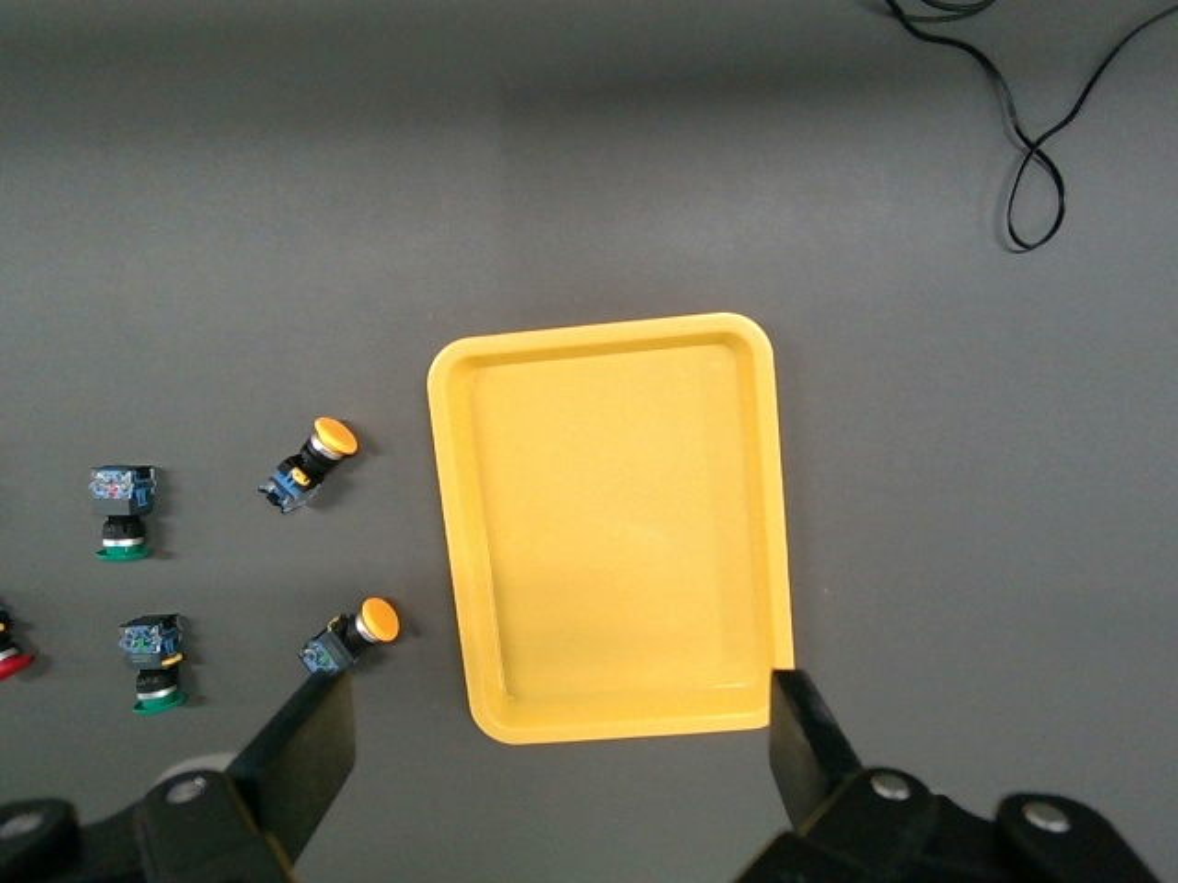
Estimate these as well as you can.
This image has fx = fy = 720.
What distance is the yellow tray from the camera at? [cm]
That's 58.5cm.
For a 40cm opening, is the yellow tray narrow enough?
Yes
